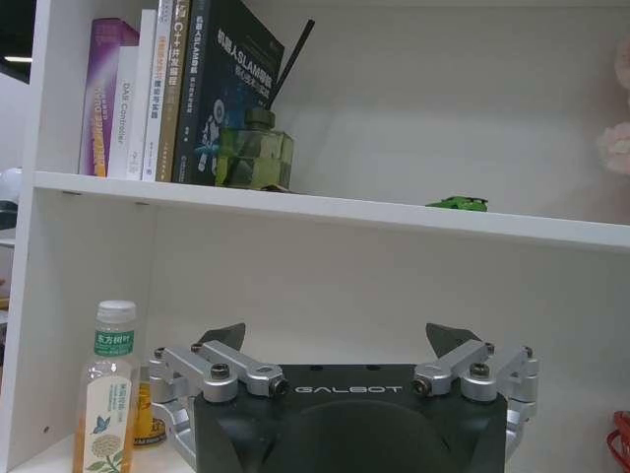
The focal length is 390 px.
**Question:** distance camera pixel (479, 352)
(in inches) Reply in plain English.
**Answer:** The camera is separated from pixel (479, 352) by 6.3in.

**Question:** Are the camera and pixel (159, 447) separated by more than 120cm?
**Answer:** No.

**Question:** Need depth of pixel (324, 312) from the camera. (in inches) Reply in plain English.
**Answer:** The range from the camera to pixel (324, 312) is 23.9in.

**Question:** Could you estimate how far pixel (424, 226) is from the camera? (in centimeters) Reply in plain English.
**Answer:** Measured from the camera, pixel (424, 226) is 35.6cm away.

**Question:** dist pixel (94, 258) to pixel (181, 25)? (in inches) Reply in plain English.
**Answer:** The real-world distance between pixel (94, 258) and pixel (181, 25) is approximately 12.8in.

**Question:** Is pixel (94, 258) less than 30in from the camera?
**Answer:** Yes.

